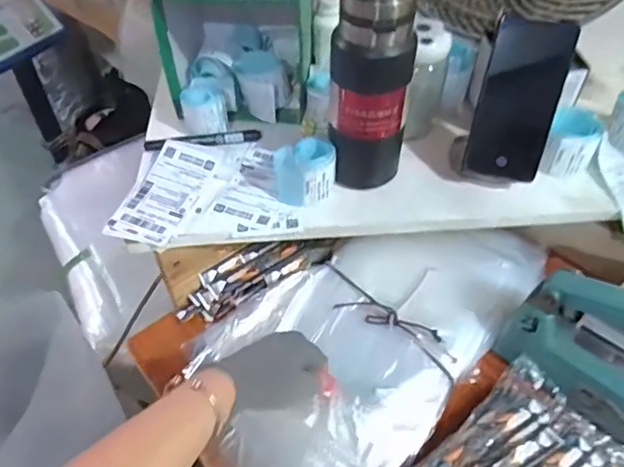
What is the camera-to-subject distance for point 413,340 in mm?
562

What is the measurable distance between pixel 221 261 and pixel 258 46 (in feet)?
0.994

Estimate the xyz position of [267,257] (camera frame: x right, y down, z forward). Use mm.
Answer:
(-56, 30, 655)

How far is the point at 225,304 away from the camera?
2.046ft

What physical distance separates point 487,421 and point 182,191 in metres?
0.399

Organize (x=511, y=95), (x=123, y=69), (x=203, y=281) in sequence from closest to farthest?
(x=511, y=95) → (x=203, y=281) → (x=123, y=69)

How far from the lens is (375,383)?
1.750 ft

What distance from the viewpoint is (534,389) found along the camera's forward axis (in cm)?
54.3

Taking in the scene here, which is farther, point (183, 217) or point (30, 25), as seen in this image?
point (30, 25)

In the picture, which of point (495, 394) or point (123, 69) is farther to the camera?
point (123, 69)

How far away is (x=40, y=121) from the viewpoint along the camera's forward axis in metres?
1.399

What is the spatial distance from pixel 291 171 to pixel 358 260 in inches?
5.50

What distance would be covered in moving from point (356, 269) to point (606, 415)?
29.3cm

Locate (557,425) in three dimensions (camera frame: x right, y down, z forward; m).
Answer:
(0.231, 0.181, 0.498)

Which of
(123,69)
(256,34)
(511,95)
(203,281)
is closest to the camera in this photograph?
(511,95)

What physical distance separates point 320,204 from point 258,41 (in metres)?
0.285

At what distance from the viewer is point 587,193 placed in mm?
581

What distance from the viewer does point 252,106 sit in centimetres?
67.9

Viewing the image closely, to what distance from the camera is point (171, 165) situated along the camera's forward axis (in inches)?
23.74

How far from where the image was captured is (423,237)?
2.116 ft

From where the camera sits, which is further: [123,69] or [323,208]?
[123,69]

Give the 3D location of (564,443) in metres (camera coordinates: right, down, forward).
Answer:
(0.232, 0.193, 0.485)

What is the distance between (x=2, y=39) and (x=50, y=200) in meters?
0.462
